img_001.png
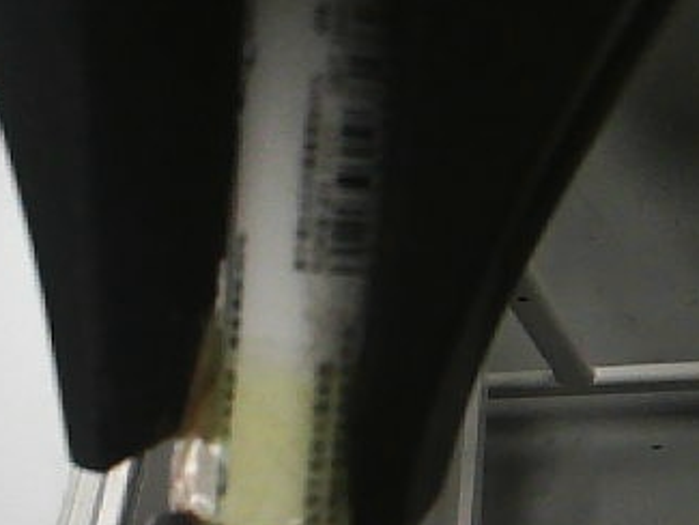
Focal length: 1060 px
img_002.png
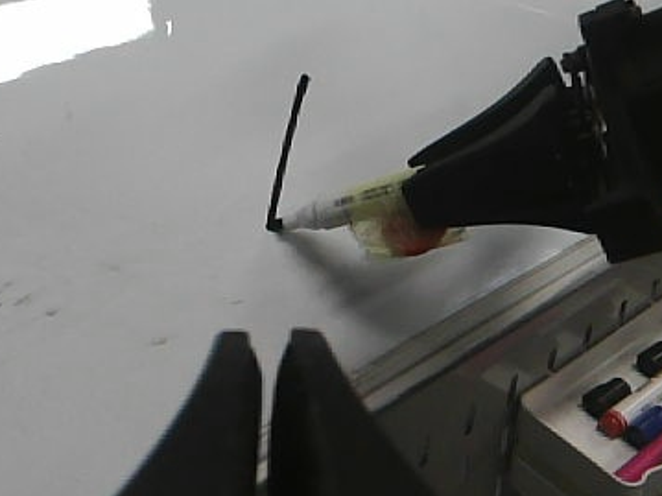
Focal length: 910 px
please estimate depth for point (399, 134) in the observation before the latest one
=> The distance from the camera to point (399, 134) in the observation before the latest one is 91 millimeters.
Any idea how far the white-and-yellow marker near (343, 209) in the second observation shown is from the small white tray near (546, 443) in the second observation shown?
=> Measured in 3D, the distance from the white-and-yellow marker near (343, 209) in the second observation shown to the small white tray near (546, 443) in the second observation shown is 283 millimeters.
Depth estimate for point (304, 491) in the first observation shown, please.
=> The photo places point (304, 491) in the first observation shown at a depth of 97 millimeters.
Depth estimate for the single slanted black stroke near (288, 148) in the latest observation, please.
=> The single slanted black stroke near (288, 148) in the latest observation has a depth from the camera of 415 millimeters.
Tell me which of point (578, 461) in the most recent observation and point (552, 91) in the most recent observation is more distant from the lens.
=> Between point (578, 461) in the most recent observation and point (552, 91) in the most recent observation, the greater distance from the camera belongs to point (578, 461) in the most recent observation.
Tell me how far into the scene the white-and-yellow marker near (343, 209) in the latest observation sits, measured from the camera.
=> The white-and-yellow marker near (343, 209) in the latest observation appears at a camera distance of 380 millimeters.
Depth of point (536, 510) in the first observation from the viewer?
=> The depth at point (536, 510) in the first observation is 1170 millimeters.
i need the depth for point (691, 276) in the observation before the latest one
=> Point (691, 276) in the observation before the latest one has a depth from the camera of 1236 millimeters.
